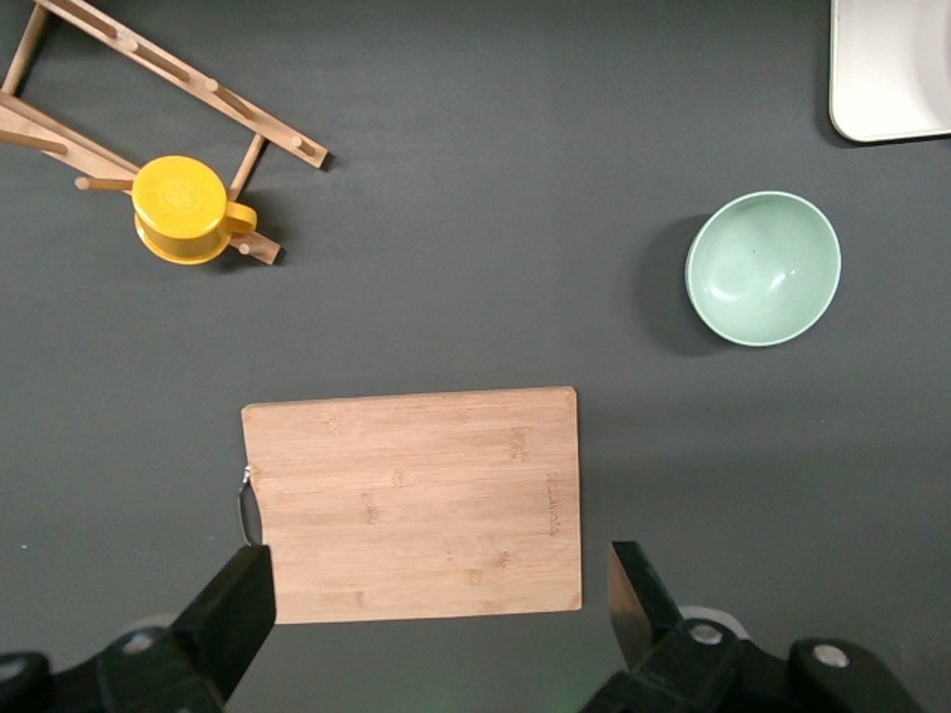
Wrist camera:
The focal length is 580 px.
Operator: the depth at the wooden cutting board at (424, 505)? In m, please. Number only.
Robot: 0.585
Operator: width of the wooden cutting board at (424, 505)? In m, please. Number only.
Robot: 0.326
